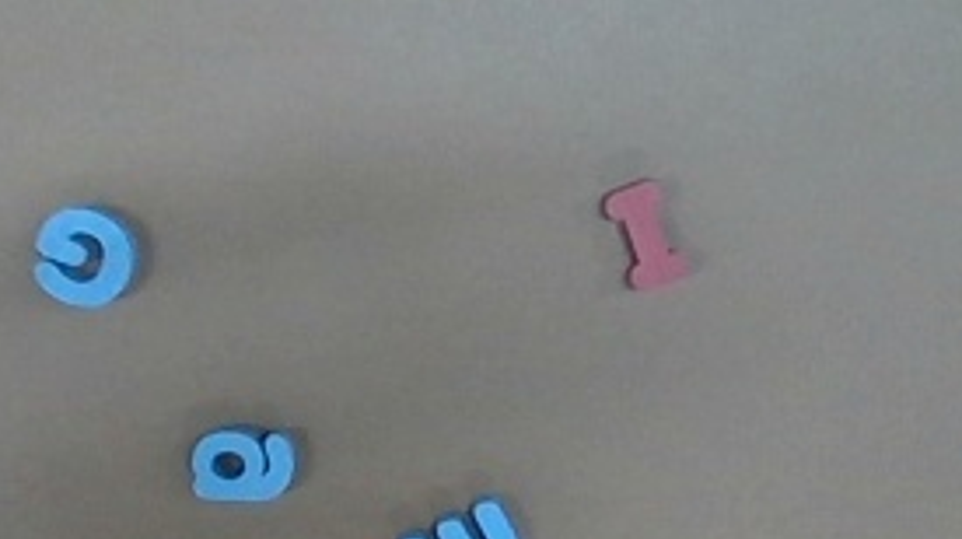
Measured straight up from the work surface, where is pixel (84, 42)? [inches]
It's 0.0 inches up.

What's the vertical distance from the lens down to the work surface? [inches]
The camera is at 16.9 inches.

